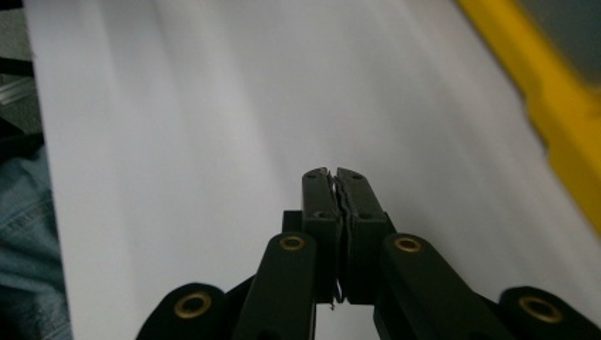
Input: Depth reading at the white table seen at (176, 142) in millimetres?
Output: Around 192 millimetres.
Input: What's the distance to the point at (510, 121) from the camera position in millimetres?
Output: Estimated at 157 millimetres.
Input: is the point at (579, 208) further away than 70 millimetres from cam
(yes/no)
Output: yes
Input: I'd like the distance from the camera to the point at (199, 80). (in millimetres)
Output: Roughly 203 millimetres from the viewpoint.
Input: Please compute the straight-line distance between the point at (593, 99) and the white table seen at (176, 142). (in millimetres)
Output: It's about 209 millimetres.
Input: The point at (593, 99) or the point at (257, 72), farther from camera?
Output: The point at (257, 72) is more distant.
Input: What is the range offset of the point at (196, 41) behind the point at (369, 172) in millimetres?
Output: Approximately 47 millimetres.
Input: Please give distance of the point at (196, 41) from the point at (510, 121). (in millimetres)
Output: Straight line: 199 millimetres.
